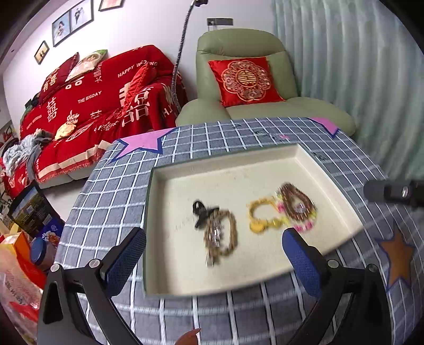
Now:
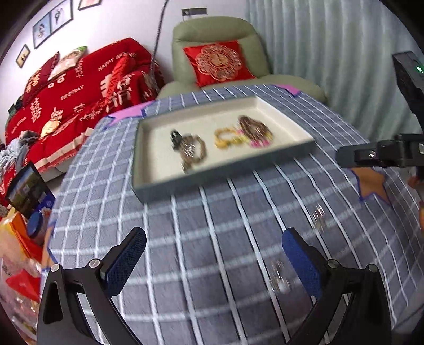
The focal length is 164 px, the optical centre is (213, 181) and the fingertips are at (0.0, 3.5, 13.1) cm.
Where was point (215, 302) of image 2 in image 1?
out of view
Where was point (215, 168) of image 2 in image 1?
[250, 282]
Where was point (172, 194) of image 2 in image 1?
[194, 297]
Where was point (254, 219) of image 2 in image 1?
[281, 331]
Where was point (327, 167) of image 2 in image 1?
[366, 255]
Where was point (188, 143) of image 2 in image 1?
[215, 222]
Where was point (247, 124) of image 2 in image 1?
[289, 195]
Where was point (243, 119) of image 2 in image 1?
[286, 187]
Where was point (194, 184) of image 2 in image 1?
[221, 292]
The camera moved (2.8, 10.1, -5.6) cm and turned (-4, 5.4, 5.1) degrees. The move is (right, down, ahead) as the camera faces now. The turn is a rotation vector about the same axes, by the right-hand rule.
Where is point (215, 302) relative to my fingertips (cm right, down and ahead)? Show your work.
Match in image 1: out of view, so can't triangulate
Depth by eye ≈ 12.4 cm
Right of the camera ≈ 0.2 cm
Down from the camera ≈ 11.4 cm
From the fingertips = (right, down, depth) - fingertips = (0.2, 11.4, 12.4) - (0.0, 3.5, 13.1) = (0.2, 7.9, -0.7) cm
Would closing now pinch that exact spot? no
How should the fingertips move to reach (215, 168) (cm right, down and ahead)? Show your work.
Match in image 1: (250, 282)
Lens distortion: too large to triangulate
Depth by eye ≈ 19.8 cm
Right of the camera = (x - centre x) * depth / focal length = (215 - 213) * 19.8 / 164 = 0.2 cm
Down from the camera = (y - centre y) * depth / focal length = (168 - 181) * 19.8 / 164 = -1.6 cm
From the fingertips = (right, down, depth) - fingertips = (0.2, -1.6, 19.8) - (0.0, 3.5, 13.1) = (0.2, -5.1, 6.7) cm
Would closing now pinch that exact spot? no
